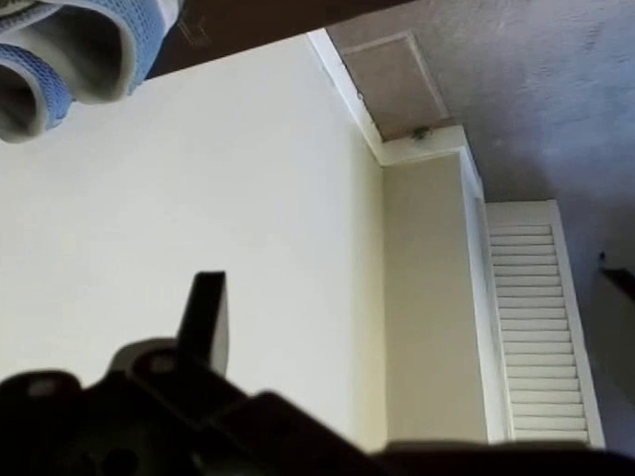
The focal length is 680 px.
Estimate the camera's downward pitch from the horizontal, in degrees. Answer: 27
